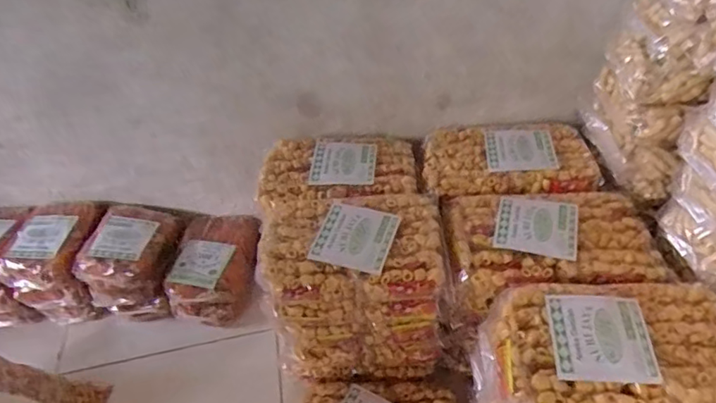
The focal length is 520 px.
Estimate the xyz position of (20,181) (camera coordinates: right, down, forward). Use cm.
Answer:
(-66.0, -3.9, 101.3)

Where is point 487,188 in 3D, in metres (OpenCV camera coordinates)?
(0.193, -0.019, 0.775)

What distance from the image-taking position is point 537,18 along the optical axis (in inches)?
30.68

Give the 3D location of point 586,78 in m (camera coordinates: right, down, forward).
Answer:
(0.357, -0.192, 0.809)

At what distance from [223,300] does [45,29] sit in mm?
518

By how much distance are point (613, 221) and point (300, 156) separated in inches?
18.77

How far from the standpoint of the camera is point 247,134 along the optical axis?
910 mm

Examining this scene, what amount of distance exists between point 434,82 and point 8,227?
2.793ft

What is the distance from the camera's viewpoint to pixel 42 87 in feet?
2.857

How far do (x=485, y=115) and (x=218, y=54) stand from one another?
1.460 feet

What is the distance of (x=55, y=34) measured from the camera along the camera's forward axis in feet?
2.634

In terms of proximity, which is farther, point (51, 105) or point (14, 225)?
point (14, 225)

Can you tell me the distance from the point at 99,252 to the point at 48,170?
0.690 ft

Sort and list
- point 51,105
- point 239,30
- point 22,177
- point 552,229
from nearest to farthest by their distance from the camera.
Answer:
point 552,229, point 239,30, point 51,105, point 22,177

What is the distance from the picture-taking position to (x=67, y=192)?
1.025 m

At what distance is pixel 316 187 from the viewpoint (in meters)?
0.804

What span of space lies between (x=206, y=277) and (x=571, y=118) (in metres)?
0.677

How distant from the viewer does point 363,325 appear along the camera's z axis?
732mm

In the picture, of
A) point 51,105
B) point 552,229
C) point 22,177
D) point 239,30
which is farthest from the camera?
point 22,177

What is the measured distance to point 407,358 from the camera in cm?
78.8

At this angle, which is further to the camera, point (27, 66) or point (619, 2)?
point (27, 66)

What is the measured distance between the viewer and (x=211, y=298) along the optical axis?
908 millimetres

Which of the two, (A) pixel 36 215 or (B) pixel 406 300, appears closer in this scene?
(B) pixel 406 300
